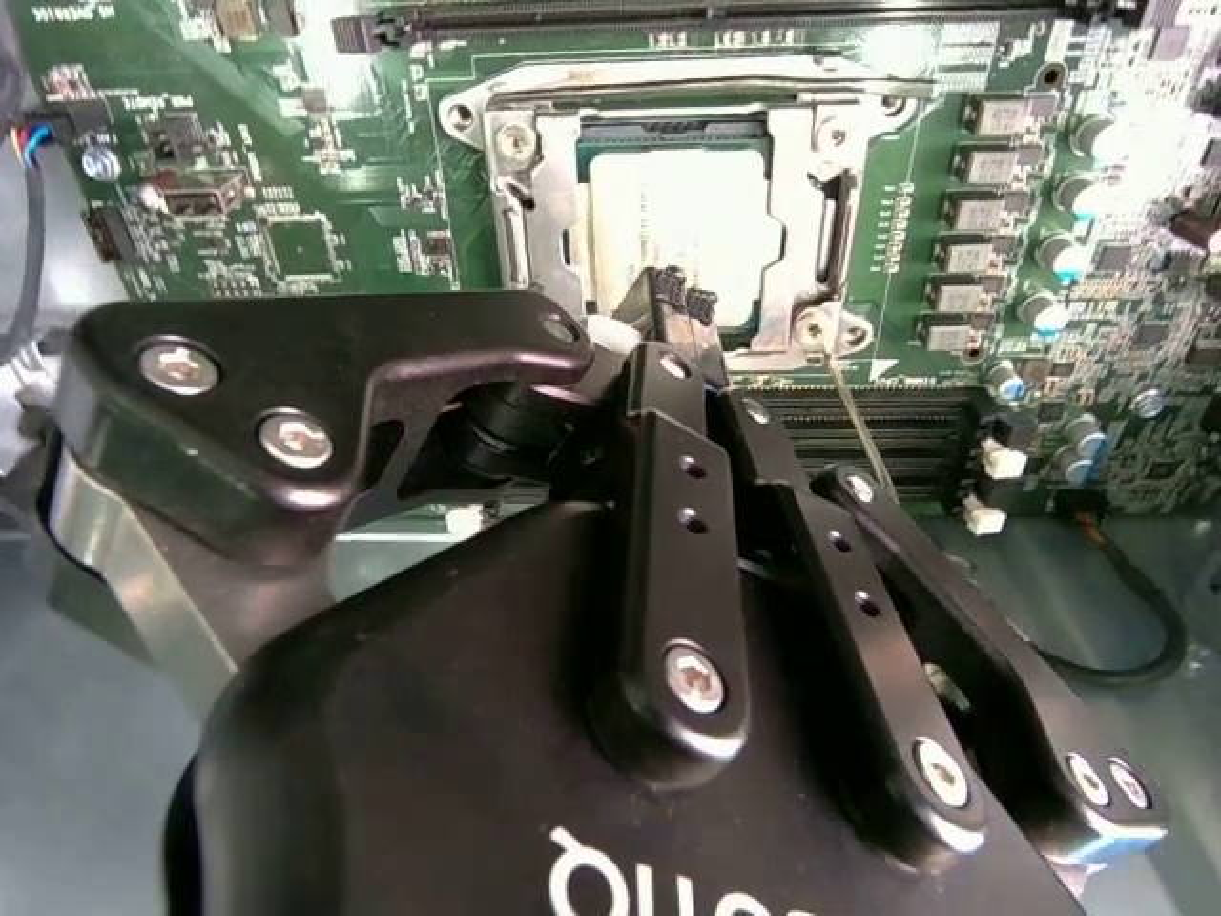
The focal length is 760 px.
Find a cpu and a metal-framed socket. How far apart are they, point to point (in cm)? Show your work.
Cpu: at (683, 226), depth ≈ 17.4 cm
Metal-framed socket: at (512, 210), depth ≈ 17.5 cm
Gap across the image ≈ 4.0 cm
Depth gap = 17.5 - 17.4 = 0.1 cm
Straight-line distance = sqrt(gap across the image^2 + depth gap^2) = sqrt(4.0^2 + 0.1^2) = 4.0 cm
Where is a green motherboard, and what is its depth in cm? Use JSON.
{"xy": [306, 182], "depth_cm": 18.0}
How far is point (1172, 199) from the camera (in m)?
0.174
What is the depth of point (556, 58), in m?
0.160
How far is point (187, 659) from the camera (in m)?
0.069
